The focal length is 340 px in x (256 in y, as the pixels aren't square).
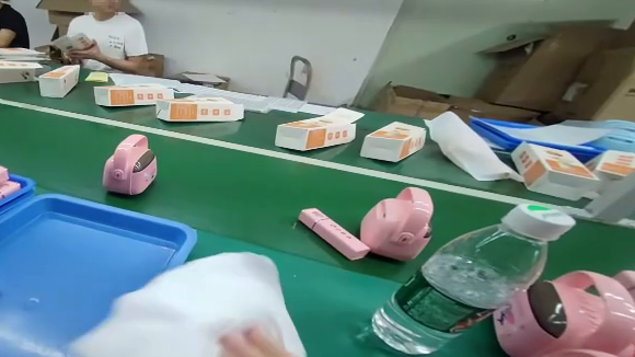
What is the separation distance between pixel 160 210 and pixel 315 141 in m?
0.512

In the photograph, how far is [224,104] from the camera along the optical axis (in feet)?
3.376

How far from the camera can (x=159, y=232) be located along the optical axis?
1.362ft

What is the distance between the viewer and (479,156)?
108.1cm

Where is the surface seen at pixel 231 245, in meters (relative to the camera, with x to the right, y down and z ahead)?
(-0.118, 0.126, 0.481)

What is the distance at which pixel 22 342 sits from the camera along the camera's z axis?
0.795 ft

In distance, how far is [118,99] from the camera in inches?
36.22

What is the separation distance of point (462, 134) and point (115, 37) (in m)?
1.631

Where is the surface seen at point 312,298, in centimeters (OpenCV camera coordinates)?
(-0.8, 19.5, 44.3)

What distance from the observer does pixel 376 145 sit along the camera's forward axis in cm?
95.7

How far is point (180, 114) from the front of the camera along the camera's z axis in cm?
90.4

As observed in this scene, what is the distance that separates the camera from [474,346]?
444 millimetres

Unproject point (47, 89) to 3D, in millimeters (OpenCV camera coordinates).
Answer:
(-810, -382, 869)

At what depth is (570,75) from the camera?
9.812 feet
